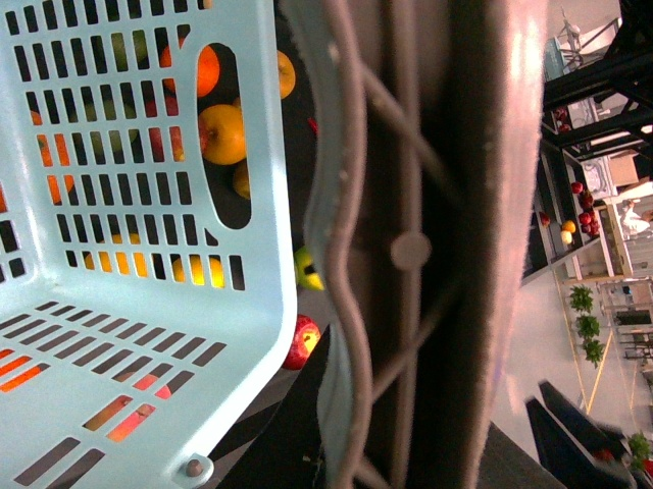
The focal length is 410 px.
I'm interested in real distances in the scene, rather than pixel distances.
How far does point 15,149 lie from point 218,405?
0.763 ft

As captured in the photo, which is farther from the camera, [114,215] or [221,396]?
[114,215]

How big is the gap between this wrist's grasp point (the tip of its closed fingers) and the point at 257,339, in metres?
0.147

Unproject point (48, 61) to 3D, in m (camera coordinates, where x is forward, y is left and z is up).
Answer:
(0.251, 0.173, 0.117)

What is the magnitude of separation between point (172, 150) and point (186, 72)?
0.046 meters

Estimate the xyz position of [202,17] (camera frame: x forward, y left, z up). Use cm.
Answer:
(21.0, 6.4, 12.1)

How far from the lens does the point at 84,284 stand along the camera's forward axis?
299mm

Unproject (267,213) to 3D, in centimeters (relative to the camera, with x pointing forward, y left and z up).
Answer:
(22.4, 3.2, 2.0)

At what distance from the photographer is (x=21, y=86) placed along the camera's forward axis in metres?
0.264

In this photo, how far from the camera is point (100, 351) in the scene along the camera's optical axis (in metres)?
0.242

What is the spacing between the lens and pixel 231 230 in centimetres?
24.0

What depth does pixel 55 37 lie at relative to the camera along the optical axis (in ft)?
0.808

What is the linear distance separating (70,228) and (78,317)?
0.215 ft

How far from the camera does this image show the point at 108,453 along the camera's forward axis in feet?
0.585

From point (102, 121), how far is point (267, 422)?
9.64 inches

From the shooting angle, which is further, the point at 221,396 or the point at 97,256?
the point at 97,256

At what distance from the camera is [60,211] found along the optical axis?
0.947ft

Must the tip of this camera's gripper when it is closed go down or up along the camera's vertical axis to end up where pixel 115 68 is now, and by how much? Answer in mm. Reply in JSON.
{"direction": "up", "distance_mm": 128}

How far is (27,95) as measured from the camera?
10.58 inches

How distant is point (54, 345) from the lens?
9.83 inches

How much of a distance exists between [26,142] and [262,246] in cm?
19.0

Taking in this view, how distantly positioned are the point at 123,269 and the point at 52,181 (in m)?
0.080

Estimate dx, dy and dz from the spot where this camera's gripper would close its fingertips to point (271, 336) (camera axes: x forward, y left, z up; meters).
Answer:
(0.135, 0.040, -0.029)
